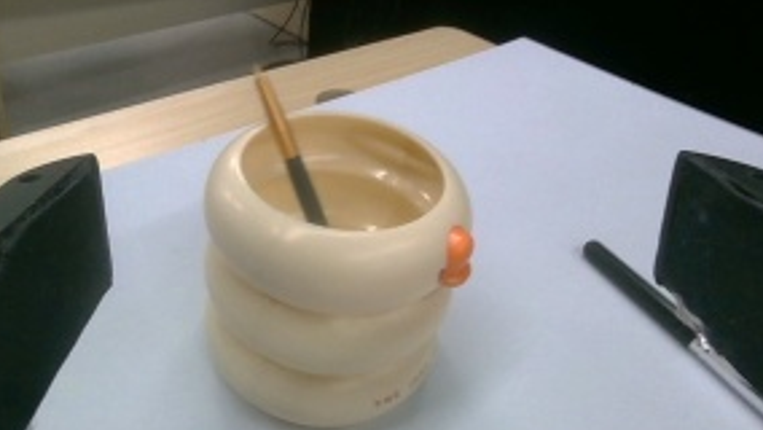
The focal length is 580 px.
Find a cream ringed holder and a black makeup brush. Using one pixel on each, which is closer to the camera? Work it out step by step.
Cream ringed holder: pixel (339, 267), depth ≈ 18.5 cm
Black makeup brush: pixel (678, 331), depth ≈ 28.8 cm
Compare the depths: 18.5 < 28.8
Answer: cream ringed holder
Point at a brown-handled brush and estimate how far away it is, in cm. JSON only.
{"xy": [288, 143], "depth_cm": 23.3}
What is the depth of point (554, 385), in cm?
26.1
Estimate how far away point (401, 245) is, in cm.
18.8
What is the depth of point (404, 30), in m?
1.591
